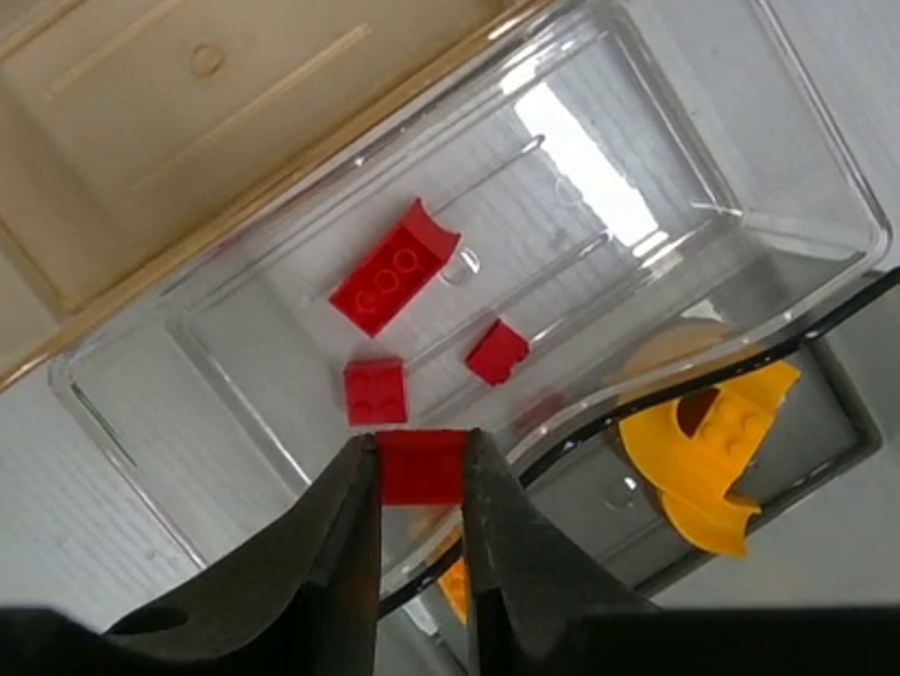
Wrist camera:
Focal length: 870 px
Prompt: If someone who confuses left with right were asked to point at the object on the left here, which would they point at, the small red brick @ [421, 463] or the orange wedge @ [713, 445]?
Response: the orange wedge

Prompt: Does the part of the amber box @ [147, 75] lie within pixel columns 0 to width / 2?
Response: yes

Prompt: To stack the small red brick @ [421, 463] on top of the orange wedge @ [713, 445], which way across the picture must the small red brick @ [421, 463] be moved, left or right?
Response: right

